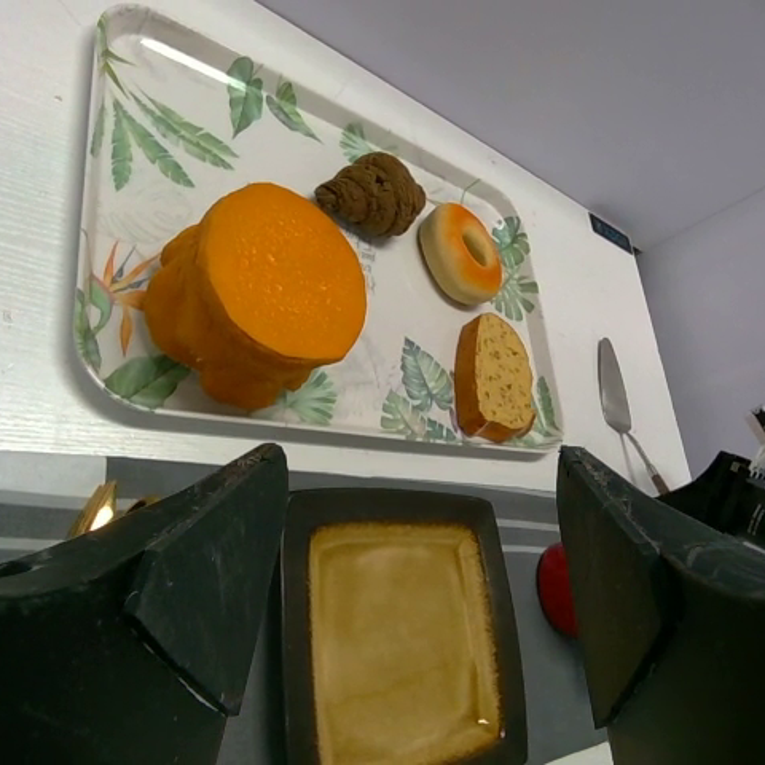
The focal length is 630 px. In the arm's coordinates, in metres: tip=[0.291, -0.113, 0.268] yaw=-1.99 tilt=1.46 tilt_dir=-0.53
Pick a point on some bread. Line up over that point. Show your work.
Bread: at (260, 303)
Where the gripper would land: (82, 604)
Offset right in the picture ≈ 0.021 m
Offset up in the picture ≈ 0.147 m
Picture right, in the arm's axes = (cos(yaw), sin(yaw)) = (cos(-1.99), sin(-1.99)) = (-0.407, -0.913)
Picture up, in the arm's axes = (-sin(yaw), cos(yaw)) = (0.913, -0.407)
Move = offset right × picture right + offset up × picture up = 0.021 × (-0.407, -0.913) + 0.147 × (0.913, -0.407) = (0.126, -0.079) m
Target = tip + move = (0.291, -0.113) + (0.126, -0.079) = (0.417, -0.192) m
Length of the move = √(0.126² + (-0.079)²) = 0.149 m
Lined up already (within 0.02 m)? 0.149 ≥ 0.02, so no
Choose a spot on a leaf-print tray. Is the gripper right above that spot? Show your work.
Leaf-print tray: at (120, 96)
Where the gripper would land: (82, 604)
Offset right in the picture ≈ -0.070 m (as if seen from straight overhead; perspective puts the point's pixel right of the landing spot)
Offset up in the picture ≈ 0.319 m
Picture right, in the arm's axes = (cos(yaw), sin(yaw)) = (cos(-1.99), sin(-1.99)) = (-0.407, -0.913)
Picture up, in the arm's axes = (-sin(yaw), cos(yaw)) = (0.913, -0.407)
Move = offset right × picture right + offset up × picture up = -0.070 × (-0.407, -0.913) + 0.319 × (0.913, -0.407) = (0.320, -0.066) m
Target = tip + move = (0.291, -0.113) + (0.320, -0.066) = (0.611, -0.179) m
Length of the move = √(0.320² + (-0.066)²) = 0.327 m
Lined up (within 0.02 m)? 0.327 ≥ 0.02, so no
